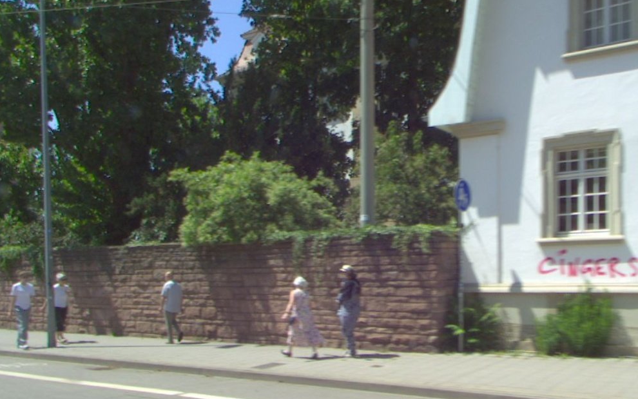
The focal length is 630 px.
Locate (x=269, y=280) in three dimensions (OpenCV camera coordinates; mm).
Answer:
(-1119, 1779, 14508)

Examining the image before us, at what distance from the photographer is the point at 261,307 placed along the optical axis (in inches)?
574

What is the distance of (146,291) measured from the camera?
1713 cm

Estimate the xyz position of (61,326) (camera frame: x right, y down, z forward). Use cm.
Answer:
(-634, 306, 1630)

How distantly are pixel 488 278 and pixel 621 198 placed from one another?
9.38ft

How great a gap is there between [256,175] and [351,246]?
356cm

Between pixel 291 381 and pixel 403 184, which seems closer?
pixel 291 381

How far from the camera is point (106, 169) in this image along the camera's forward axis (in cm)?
2272

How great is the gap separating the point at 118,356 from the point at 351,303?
5.18m

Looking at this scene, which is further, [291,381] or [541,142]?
[541,142]

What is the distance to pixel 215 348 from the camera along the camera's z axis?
14054 mm

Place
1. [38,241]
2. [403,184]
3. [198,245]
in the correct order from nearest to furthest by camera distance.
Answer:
[198,245]
[403,184]
[38,241]

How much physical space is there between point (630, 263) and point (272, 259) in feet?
24.9

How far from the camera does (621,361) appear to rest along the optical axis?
10.1 meters

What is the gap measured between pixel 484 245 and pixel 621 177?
9.30 ft

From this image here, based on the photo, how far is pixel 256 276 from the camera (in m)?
14.7

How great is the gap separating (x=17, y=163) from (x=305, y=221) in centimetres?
2607

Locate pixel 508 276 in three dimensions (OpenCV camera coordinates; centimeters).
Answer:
(368, 141, 1190)

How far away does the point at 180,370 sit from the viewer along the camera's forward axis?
11597 mm

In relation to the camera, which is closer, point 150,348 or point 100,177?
point 150,348

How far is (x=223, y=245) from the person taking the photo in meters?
15.5

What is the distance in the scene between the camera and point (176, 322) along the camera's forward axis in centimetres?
1544

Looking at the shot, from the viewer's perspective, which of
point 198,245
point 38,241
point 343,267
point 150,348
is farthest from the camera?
point 38,241
